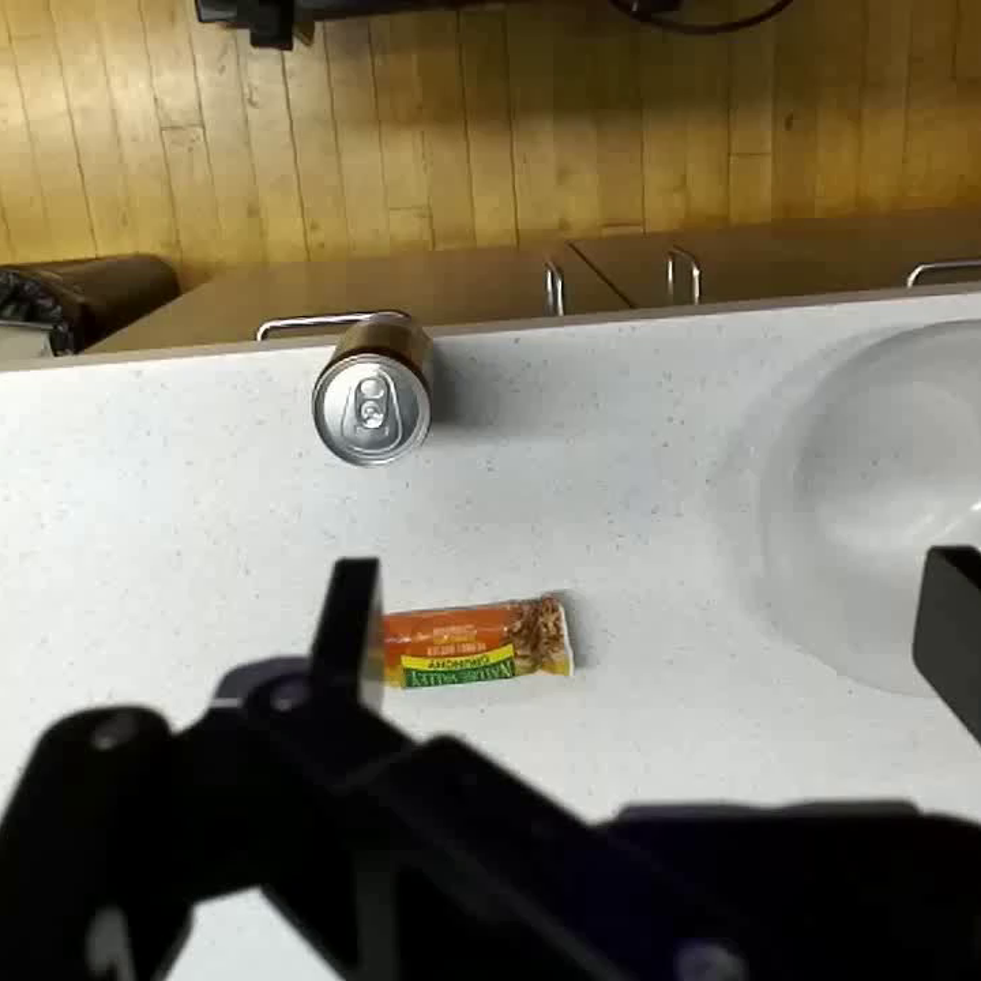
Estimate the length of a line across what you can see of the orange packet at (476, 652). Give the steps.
Actual size ≈ 4.4 cm
Edge pixels: (473, 606), (479, 681)
Apparent size = √((479 − 473)² + (681 − 606)²) = 75 px
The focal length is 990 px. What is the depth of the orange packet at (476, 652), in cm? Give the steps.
Distance from the camera = focal length × actual size / apparent size = 990 × 4.4 / 75 = 58.1 cm
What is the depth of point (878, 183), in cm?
136.8
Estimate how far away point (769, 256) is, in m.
1.04
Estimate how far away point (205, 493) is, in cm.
57.9
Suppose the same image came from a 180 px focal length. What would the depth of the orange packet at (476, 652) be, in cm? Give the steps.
Distance from the camera = focal length × actual size / apparent size = 180 × 4.4 / 75 = 10.6 cm
